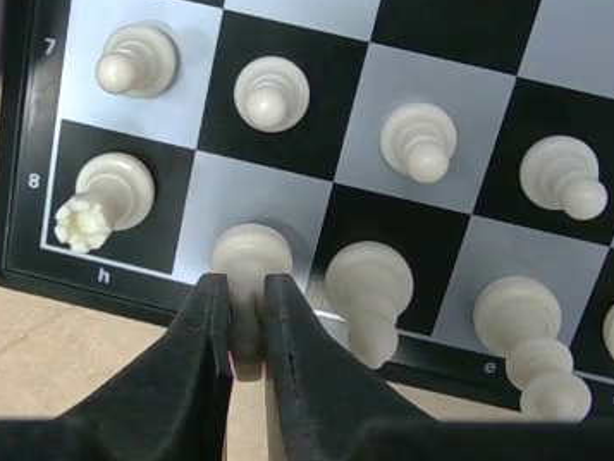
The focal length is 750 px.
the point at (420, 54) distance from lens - 6 inches
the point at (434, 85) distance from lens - 6 inches
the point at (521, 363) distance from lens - 6 inches
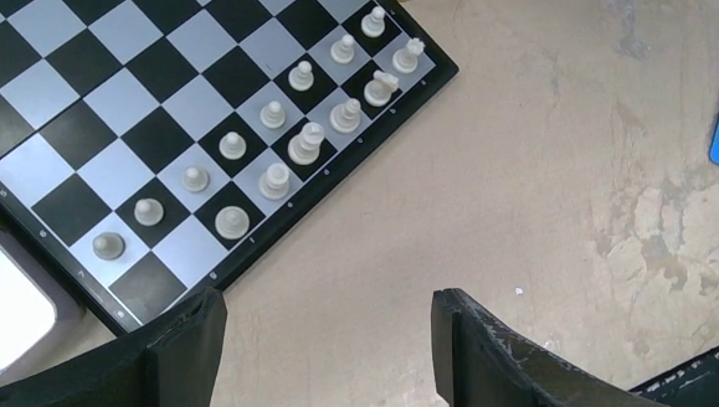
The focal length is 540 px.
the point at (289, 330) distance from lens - 13 inches
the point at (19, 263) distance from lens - 10 inches
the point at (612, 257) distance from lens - 16 inches
